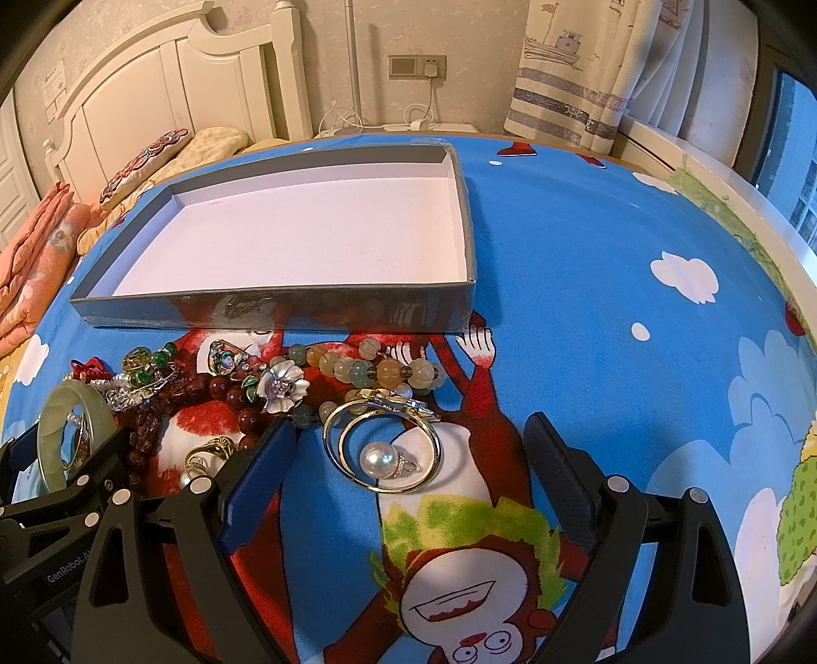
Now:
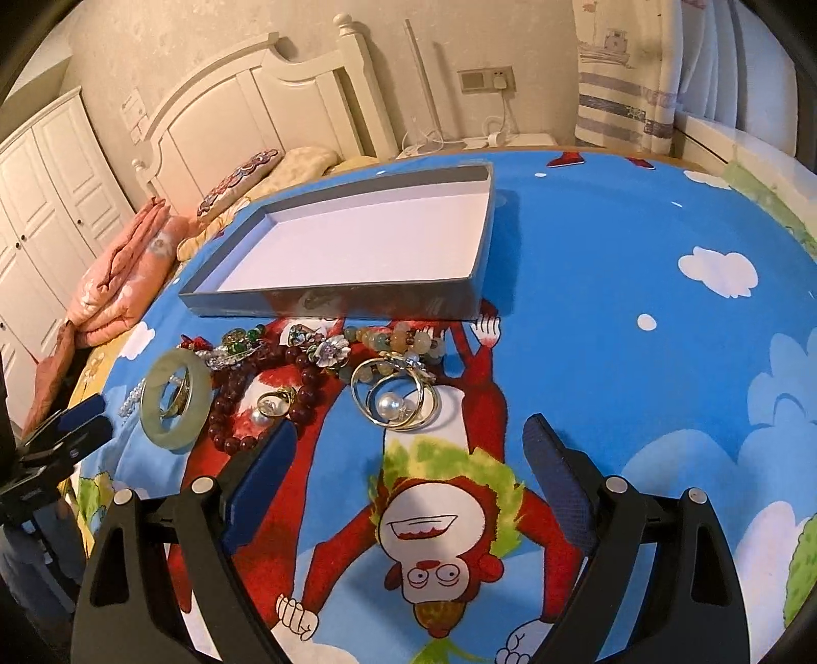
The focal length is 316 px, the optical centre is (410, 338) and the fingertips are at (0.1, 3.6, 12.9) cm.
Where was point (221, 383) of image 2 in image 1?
[128, 429]
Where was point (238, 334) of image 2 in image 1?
[141, 356]
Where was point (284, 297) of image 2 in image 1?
[197, 302]
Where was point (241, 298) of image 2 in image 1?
[143, 305]
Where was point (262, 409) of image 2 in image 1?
[190, 472]
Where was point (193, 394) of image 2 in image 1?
[96, 444]
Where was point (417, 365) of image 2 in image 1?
[415, 404]
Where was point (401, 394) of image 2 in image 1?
[387, 440]
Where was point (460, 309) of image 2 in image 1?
[446, 320]
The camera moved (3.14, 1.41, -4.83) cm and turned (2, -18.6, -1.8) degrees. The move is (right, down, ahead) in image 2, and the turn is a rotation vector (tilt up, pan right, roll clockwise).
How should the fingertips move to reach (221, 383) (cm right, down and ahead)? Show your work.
In image 1: (128, 429)
Lens distortion: too large to triangulate
Depth ≈ 19.4 cm
Right of the camera ≈ -13.5 cm
Down from the camera ≈ 3.2 cm
Offset = (right, down, depth) - fingertips = (-13.5, 3.2, 19.4) - (0.1, 3.6, 12.9) = (-13.6, -0.4, 6.5) cm
Would the fingertips close on that exact spot? no
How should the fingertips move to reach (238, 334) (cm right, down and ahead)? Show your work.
In image 1: (141, 356)
Lens distortion: too large to triangulate
Depth ≈ 21.1 cm
Right of the camera ≈ -12.9 cm
Down from the camera ≈ -0.3 cm
Offset = (right, down, depth) - fingertips = (-12.9, -0.3, 21.1) - (0.1, 3.6, 12.9) = (-13.0, -3.9, 8.2) cm
Would the fingertips close on that exact spot? no
